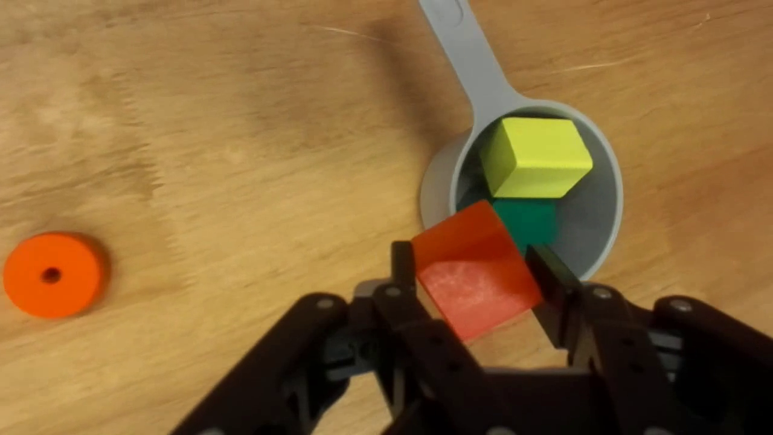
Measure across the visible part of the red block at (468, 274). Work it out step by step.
Real span: about 3.6 cm
Opposite edges: (430, 296), (516, 247)
Span in pixels = sqrt((516 - 430)^2 + (296 - 247)^2) = 99 px
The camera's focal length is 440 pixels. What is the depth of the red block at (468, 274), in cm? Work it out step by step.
Distance = focal length * real span / span in pixels = 440 * 3.6 / 99 = 16.0 cm
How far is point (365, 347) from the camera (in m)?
0.118
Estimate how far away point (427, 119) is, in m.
0.240
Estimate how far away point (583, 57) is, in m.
0.265
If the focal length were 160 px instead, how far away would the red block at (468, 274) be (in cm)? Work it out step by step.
Distance = focal length * real span / span in pixels = 160 * 3.6 / 99 = 5.8 cm
